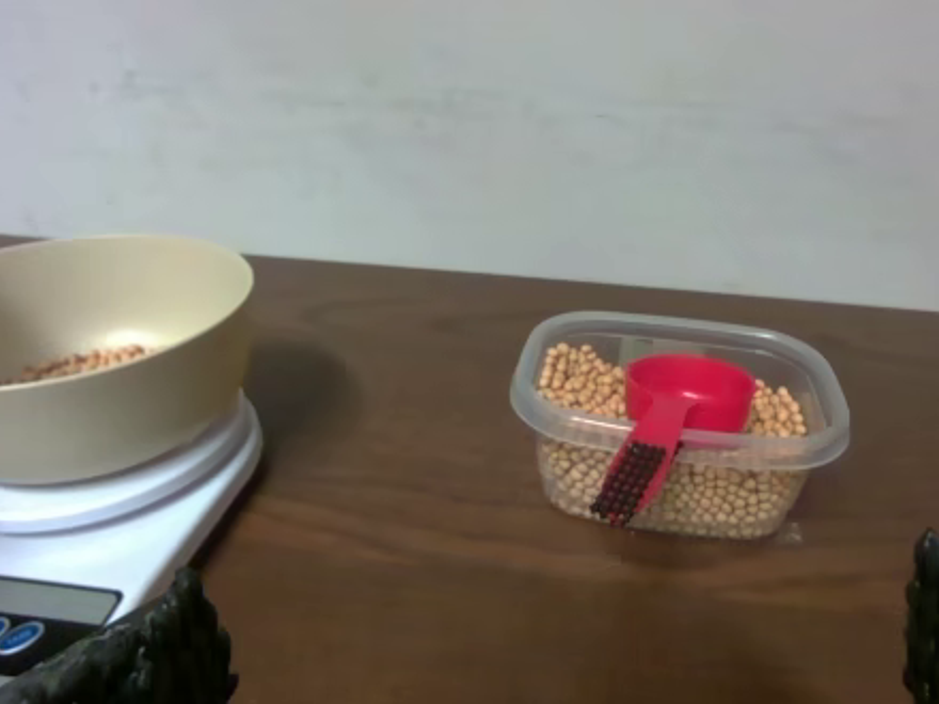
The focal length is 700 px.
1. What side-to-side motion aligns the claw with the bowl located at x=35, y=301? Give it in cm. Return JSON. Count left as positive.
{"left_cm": 27.4}
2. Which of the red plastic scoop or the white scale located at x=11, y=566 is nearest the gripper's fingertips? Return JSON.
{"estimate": "red plastic scoop"}
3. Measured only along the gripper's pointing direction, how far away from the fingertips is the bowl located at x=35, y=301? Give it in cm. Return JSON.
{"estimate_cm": 27.7}
